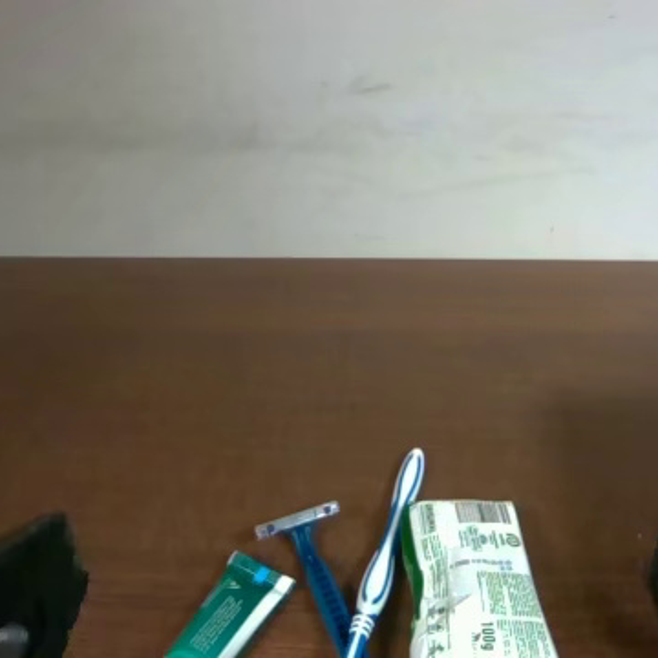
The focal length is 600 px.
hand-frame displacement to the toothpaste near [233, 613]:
6.1 cm left / 15.6 cm down / 10.9 cm forward
